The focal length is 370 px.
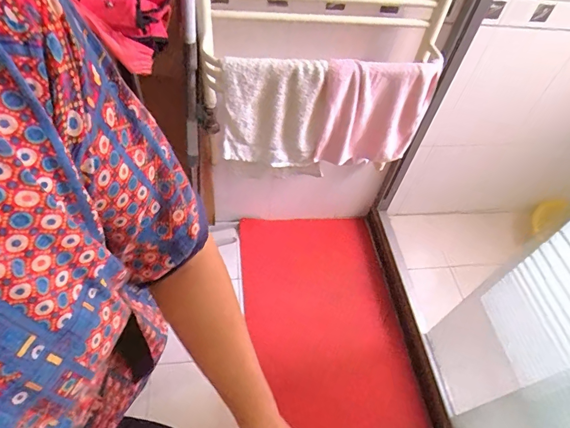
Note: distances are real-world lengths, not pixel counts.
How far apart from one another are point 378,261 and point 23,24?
4.699 feet

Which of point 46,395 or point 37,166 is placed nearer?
point 37,166

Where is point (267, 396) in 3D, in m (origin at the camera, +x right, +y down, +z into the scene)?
(-0.019, 0.202, 0.412)

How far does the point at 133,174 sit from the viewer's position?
0.265m

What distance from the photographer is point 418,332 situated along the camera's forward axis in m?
1.341

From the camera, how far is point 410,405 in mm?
1259

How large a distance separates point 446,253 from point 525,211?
371 mm

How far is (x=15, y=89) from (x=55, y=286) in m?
0.111

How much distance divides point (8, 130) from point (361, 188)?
150.7 centimetres

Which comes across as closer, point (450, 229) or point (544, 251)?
point (544, 251)

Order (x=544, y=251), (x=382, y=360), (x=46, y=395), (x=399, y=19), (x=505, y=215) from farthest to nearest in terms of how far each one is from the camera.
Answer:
1. (x=505, y=215)
2. (x=382, y=360)
3. (x=399, y=19)
4. (x=544, y=251)
5. (x=46, y=395)

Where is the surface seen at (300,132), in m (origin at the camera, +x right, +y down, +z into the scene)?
(0.044, -0.225, 1.029)

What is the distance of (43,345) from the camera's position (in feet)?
0.729

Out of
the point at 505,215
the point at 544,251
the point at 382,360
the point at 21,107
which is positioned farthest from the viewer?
the point at 505,215

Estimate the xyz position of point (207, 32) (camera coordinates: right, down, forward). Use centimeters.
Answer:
(-20.0, -46.7, 95.6)

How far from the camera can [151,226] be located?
30.7cm

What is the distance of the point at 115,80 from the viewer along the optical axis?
0.248m

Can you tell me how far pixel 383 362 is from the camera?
1297 millimetres

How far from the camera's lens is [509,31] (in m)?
1.042

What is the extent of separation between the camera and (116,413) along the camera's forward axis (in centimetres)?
48.1

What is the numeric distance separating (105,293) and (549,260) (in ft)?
2.840

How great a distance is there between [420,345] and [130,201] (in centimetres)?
130.0

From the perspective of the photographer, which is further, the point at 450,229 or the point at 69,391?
the point at 450,229
